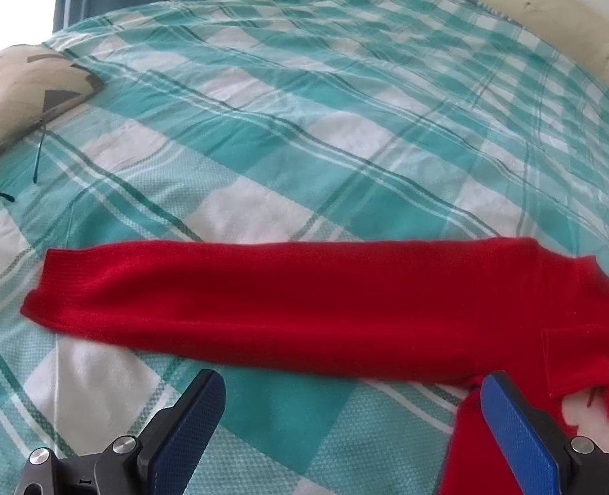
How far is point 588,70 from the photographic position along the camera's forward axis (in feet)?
2.938

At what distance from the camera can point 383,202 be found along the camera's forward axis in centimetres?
29.3

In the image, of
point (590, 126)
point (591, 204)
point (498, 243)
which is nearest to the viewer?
point (498, 243)

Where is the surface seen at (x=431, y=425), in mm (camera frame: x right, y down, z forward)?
(77, 111, 181)

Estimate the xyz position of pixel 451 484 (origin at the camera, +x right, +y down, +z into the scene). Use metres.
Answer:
(0.083, 0.140, 0.151)

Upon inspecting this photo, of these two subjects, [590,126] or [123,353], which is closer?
[123,353]

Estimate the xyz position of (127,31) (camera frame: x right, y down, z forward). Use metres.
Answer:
(-0.367, -0.434, 0.511)

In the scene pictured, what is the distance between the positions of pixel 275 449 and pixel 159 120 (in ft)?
1.109

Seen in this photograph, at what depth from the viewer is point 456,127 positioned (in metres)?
0.443

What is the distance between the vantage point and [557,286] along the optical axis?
0.262 meters

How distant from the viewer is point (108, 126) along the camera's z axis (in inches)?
12.72

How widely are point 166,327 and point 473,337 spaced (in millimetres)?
205

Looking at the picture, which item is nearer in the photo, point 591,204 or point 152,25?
point 591,204

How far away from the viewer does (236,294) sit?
0.711 ft

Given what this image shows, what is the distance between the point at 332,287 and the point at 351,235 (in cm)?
5.3

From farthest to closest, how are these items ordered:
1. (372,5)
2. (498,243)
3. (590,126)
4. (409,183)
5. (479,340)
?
(372,5)
(590,126)
(409,183)
(498,243)
(479,340)

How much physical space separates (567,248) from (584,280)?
0.173ft

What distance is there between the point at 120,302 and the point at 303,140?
231 millimetres

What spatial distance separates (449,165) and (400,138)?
0.064m

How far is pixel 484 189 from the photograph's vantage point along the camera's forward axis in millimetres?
338

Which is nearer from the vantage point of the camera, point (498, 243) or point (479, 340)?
point (479, 340)

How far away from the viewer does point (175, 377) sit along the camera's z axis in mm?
175

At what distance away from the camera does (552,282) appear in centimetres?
26.3
